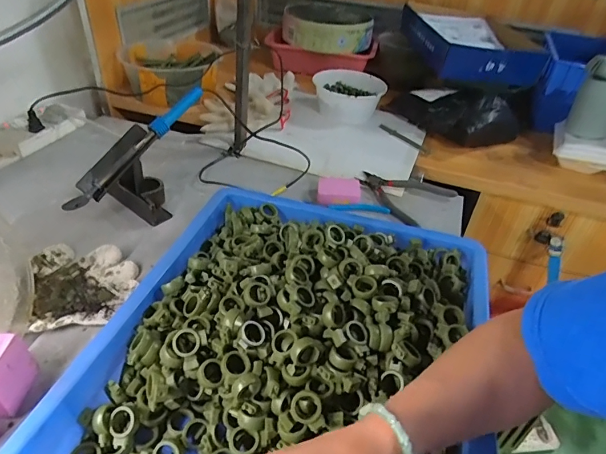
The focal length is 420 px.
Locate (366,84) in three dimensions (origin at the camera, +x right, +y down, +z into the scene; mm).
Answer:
(162, -364, 1073)

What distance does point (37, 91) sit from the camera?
3.043 feet

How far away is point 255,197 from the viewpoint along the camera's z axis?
611 millimetres

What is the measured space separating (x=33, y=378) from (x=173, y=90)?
70.8 centimetres

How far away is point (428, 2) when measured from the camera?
4.563 ft

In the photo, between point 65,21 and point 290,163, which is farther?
point 65,21

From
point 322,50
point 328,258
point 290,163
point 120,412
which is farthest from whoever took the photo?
point 322,50

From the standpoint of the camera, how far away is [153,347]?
41.5 cm

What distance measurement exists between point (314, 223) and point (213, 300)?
0.617 feet

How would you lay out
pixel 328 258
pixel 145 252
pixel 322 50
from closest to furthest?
pixel 328 258 → pixel 145 252 → pixel 322 50

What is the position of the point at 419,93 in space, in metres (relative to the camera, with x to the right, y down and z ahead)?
(0.285, -0.325, 1.028)

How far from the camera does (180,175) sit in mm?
845

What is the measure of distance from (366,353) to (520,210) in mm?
607

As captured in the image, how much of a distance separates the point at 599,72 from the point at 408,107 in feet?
1.263

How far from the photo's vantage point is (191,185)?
0.769 metres

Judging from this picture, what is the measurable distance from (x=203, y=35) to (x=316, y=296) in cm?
117.7

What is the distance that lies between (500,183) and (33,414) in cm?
81.9

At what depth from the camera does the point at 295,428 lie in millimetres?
365

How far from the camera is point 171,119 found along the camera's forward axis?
70.2 centimetres

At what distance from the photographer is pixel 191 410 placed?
0.421 meters

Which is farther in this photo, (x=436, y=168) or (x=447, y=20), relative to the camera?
(x=447, y=20)

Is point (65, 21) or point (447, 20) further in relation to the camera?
point (447, 20)

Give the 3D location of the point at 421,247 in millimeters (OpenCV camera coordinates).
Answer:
(155, 26, 550)
